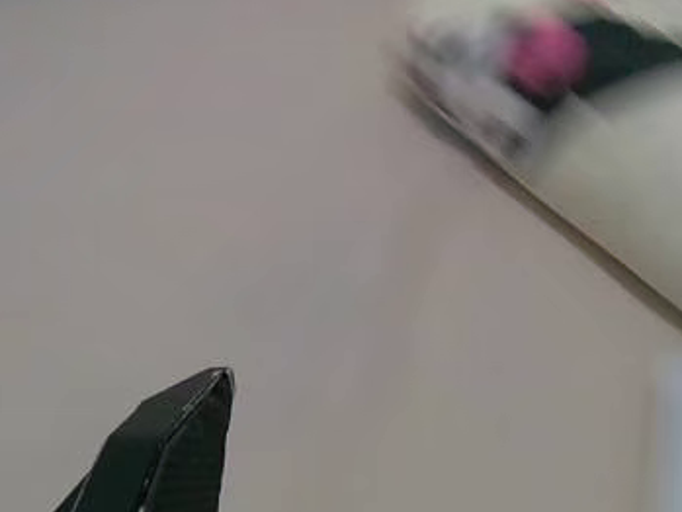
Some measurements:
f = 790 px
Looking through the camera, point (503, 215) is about 19.3 in away.
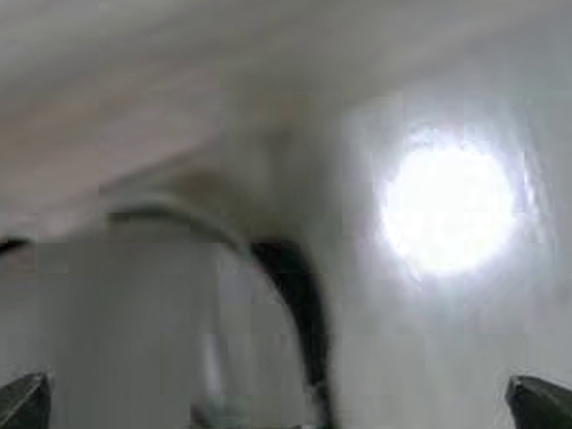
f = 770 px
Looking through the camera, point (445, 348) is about 24.4 in away.
